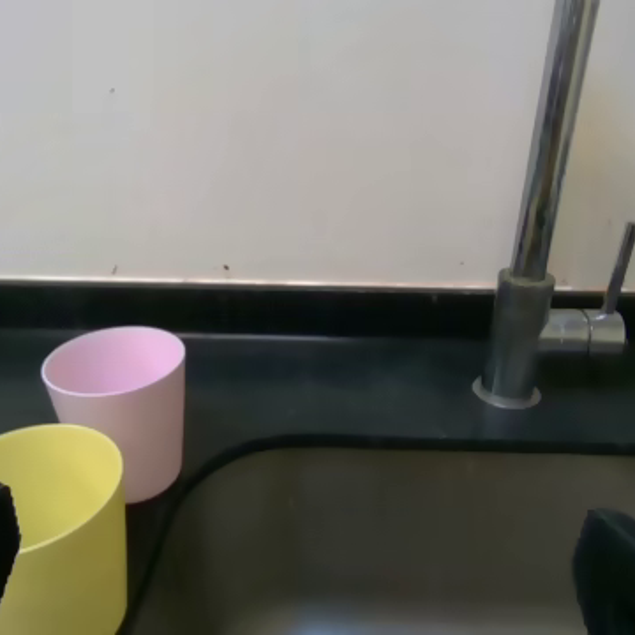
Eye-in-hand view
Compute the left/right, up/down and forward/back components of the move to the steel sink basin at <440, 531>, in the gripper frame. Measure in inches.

right 3.3 inches, down 7.8 inches, forward 7.0 inches

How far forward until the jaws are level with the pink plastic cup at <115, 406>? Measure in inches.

about 6.4 inches

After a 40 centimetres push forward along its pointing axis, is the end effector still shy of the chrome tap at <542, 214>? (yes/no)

no

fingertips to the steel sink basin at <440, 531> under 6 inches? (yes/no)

no

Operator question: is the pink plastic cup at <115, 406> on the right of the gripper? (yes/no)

no

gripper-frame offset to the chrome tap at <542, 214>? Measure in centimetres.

right 15.4 centimetres, down 3.8 centimetres, forward 29.5 centimetres

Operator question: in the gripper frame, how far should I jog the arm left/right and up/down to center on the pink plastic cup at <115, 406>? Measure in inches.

left 3.7 inches, down 3.8 inches

